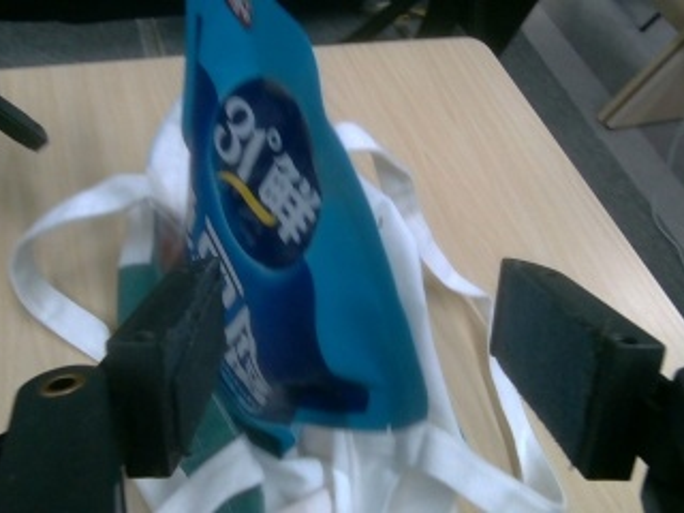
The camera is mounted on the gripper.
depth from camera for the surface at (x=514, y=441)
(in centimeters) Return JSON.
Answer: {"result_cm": 34.8}
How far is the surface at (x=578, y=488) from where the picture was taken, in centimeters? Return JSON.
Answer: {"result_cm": 34.3}
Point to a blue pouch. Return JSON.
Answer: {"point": [291, 229]}
